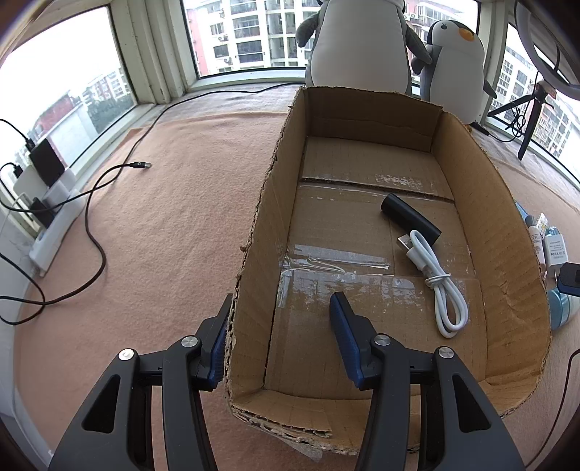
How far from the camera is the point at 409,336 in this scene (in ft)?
0.36

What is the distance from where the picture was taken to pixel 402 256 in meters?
0.14

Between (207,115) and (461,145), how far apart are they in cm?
34.6

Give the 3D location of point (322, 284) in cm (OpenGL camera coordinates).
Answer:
(2.2, -2.7, -13.5)

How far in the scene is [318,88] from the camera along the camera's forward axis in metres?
0.18

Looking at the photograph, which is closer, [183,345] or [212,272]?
[183,345]

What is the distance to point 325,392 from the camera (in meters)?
0.10

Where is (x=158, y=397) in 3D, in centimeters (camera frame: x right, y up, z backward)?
(-8.4, -10.3, -10.1)

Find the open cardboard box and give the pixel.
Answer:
(507, 225)

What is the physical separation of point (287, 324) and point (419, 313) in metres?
0.08

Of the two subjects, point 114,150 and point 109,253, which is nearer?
point 109,253

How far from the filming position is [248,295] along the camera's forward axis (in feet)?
0.28

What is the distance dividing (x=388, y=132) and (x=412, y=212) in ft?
0.38

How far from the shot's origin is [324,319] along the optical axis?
12.3 centimetres

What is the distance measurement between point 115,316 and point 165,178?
156 mm

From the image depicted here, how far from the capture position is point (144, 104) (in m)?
0.37

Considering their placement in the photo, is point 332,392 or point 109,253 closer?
point 332,392

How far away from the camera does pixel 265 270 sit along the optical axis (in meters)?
0.11

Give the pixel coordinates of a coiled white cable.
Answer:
(440,286)

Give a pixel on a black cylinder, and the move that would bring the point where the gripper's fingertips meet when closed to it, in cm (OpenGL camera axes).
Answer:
[410,217], offset (9.1, 5.2, -1.5)
